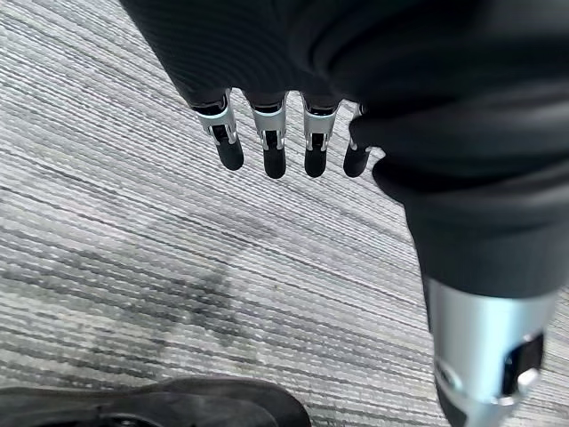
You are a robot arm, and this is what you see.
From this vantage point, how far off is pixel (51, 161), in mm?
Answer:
216 mm
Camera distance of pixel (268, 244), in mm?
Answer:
281 mm
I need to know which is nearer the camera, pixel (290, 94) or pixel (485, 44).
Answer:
pixel (485, 44)
